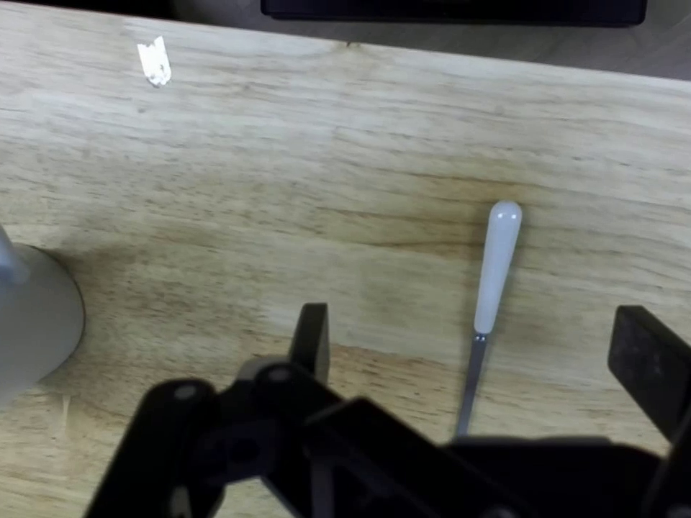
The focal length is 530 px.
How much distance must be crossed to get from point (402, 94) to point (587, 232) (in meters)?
0.102

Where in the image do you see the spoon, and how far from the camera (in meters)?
(497, 266), 0.231 meters

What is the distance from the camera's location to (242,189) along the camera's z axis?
9.86 inches

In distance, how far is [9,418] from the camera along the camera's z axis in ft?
0.963

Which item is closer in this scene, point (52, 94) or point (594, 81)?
point (594, 81)

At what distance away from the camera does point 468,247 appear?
239 millimetres

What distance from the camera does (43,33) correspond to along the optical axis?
0.825 ft

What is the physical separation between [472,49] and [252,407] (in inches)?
34.28

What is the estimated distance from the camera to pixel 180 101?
247 mm

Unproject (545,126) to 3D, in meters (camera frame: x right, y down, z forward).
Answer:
(0.087, -0.057, 0.225)

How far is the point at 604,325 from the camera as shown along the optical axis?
0.236 meters

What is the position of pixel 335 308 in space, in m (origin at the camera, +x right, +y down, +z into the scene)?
(-0.004, 0.024, 0.254)

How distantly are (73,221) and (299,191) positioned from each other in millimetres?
114

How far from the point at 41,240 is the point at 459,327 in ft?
0.690

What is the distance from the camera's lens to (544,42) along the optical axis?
84.3 cm

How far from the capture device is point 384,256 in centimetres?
24.6

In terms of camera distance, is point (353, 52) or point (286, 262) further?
point (286, 262)

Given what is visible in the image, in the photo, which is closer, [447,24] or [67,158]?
[67,158]
